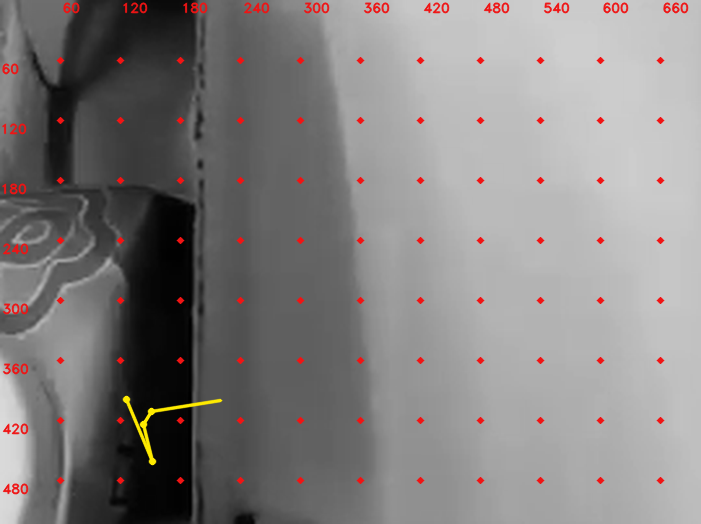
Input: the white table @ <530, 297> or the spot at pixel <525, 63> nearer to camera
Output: The white table @ <530, 297>
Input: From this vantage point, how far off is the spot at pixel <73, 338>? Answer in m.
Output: 0.079 metres
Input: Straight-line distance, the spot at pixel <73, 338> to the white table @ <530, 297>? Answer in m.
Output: 0.116 metres
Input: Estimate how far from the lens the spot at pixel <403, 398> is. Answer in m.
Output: 0.134 metres
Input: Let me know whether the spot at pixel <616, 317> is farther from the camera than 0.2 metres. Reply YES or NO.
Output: NO
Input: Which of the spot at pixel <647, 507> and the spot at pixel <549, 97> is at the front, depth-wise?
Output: The spot at pixel <647, 507>
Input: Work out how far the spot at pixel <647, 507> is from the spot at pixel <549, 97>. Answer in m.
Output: 0.130 metres
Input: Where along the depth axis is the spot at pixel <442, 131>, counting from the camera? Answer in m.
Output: 0.164 metres
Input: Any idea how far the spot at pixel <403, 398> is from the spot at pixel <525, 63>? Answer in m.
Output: 0.122 metres
